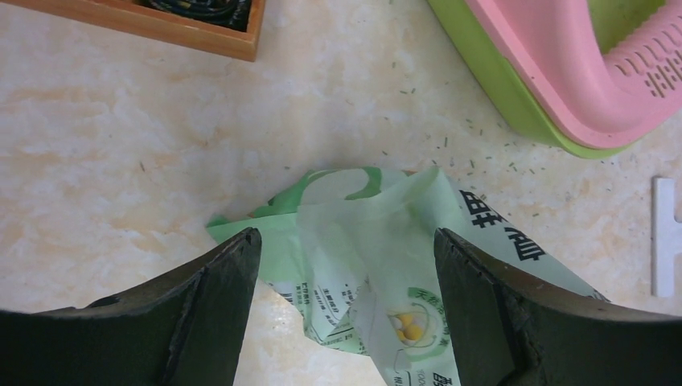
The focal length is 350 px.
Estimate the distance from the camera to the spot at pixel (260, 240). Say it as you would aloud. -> fifteen centimetres
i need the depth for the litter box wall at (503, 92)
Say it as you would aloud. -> thirty-two centimetres
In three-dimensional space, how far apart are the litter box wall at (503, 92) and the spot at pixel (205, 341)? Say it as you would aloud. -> thirty-three centimetres
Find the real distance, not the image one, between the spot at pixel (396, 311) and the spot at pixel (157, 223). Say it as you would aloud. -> twenty-three centimetres
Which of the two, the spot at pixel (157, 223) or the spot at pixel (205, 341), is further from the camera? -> the spot at pixel (157, 223)
